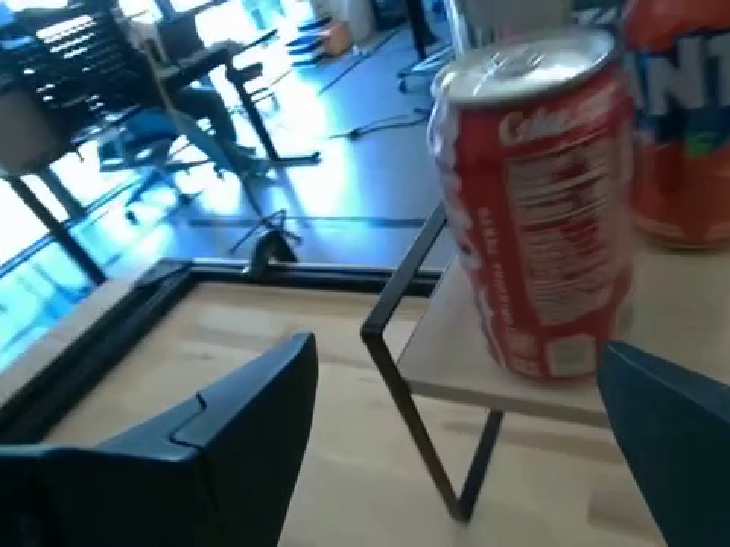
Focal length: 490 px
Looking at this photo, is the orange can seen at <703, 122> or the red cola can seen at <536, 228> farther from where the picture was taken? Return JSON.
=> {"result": "orange can"}
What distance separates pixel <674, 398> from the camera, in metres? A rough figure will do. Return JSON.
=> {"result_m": 0.08}
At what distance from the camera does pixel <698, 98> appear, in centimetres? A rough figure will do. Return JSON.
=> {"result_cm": 18}
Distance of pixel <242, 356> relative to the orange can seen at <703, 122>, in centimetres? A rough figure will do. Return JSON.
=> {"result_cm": 46}
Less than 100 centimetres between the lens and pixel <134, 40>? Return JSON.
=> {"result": false}
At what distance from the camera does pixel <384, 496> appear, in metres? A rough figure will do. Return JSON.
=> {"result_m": 0.35}
